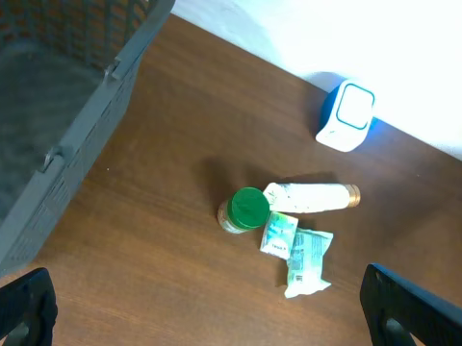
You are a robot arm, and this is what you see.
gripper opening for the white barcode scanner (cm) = 10.0
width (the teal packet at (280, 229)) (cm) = 5.5
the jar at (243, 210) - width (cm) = 6.1
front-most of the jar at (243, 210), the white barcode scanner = jar
